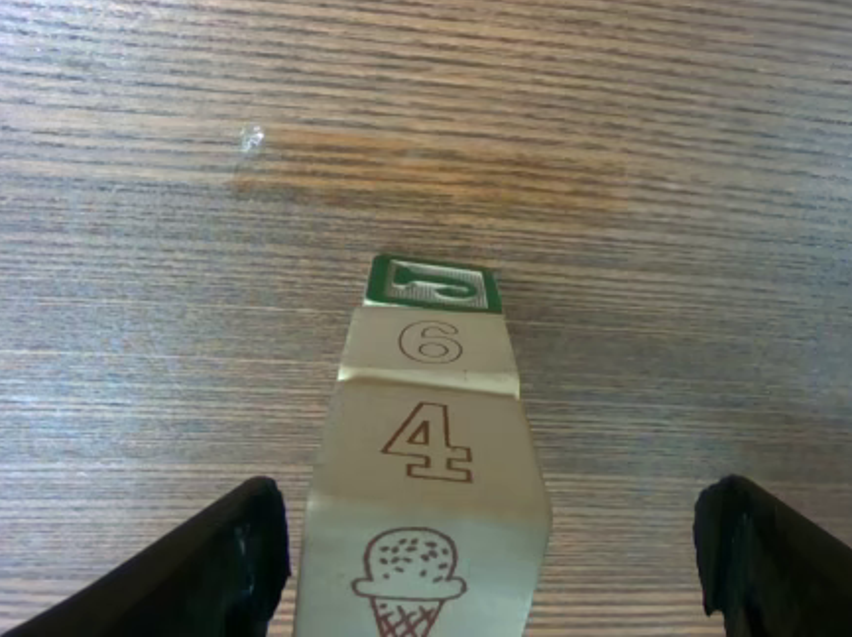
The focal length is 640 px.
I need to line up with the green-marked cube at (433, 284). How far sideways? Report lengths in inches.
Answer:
0.6 inches to the left
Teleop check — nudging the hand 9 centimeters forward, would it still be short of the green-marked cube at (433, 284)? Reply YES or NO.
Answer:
NO
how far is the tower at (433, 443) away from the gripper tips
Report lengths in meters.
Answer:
0.015 meters
